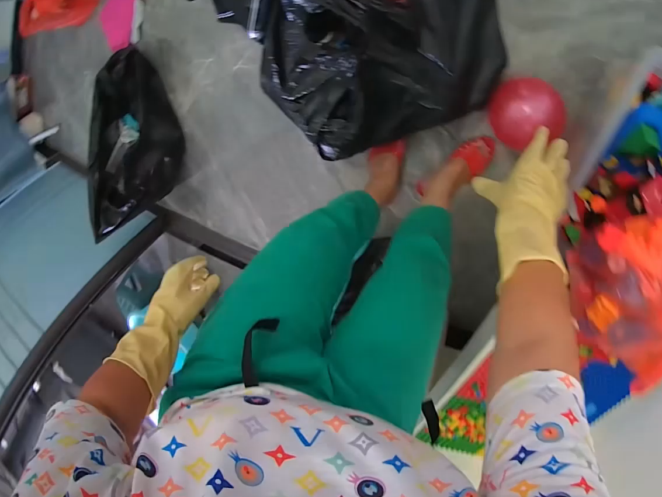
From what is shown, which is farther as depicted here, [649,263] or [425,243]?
[425,243]

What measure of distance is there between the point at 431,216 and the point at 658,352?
52.8 cm

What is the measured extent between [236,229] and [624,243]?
4.028 ft

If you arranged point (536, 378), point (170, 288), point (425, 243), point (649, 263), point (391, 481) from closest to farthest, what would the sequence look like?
point (391, 481), point (536, 378), point (649, 263), point (170, 288), point (425, 243)

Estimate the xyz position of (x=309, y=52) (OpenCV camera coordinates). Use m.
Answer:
(-0.066, -0.391, 0.652)

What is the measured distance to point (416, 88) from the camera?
673 mm

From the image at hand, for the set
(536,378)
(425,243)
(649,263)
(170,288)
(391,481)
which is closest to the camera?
(391,481)

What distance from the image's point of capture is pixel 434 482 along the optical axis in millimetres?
210

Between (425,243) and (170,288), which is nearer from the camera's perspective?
(170,288)

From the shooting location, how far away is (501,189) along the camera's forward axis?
0.47 meters

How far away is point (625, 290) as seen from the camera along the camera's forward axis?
1.157 ft

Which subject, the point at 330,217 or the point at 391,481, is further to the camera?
the point at 330,217

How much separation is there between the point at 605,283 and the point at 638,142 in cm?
28.1

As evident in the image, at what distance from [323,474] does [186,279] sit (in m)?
0.40

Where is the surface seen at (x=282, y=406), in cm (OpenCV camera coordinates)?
(-4.2, 11.8, 25.4)

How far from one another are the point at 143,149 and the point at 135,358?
2.870 ft

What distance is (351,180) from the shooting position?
1.04 m

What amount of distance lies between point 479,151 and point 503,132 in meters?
0.14

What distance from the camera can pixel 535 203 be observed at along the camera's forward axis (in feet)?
1.35

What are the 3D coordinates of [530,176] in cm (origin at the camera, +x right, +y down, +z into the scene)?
(27.4, -10.4, 43.9)

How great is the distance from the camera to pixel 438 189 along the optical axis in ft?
2.71

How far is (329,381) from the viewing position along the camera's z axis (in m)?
0.49

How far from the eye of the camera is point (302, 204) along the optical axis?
1178mm
